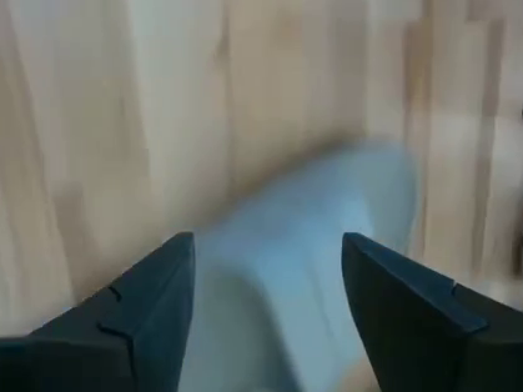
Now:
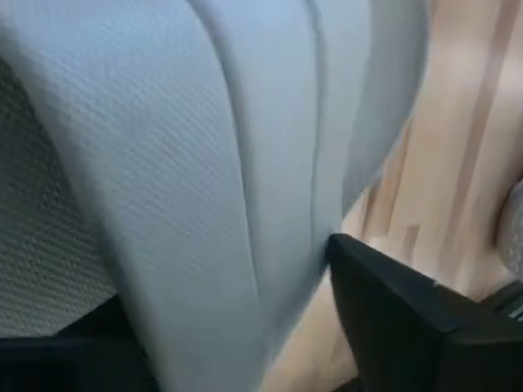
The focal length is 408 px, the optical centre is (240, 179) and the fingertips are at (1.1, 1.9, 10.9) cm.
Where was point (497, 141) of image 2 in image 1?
[502, 198]
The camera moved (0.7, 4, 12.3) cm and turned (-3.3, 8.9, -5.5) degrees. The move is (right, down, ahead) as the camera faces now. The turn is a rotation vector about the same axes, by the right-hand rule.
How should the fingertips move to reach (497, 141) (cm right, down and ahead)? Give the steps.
Match in image 1: (502, 198)
Lens distortion: small
Without the rotation = (502, 198) rotated by (3.3, -8.9, 5.5) degrees = (418, 194)
Shift in x = 418 - 497 = -79 px
Pixels from centre = 418 - 240 = 178 px
Depth = (focal length * move right - pixels from centre * move ahead) / shift = (408 * 0.7 - 178 * 12.3) / (-79) = (285.6 - 2189.4) / (-79) = -1903.8 / (-79) = 24.1 cm
Right of the camera ~ 15.4 cm
Down from the camera ~ -2.2 cm
From the fingertips = (right, down, depth) - fingertips = (15.4, -2.2, 24.1) - (1.1, 1.9, 10.9) = (14.3, -4.1, 13.2) cm
Would the fingertips close on that exact spot? no
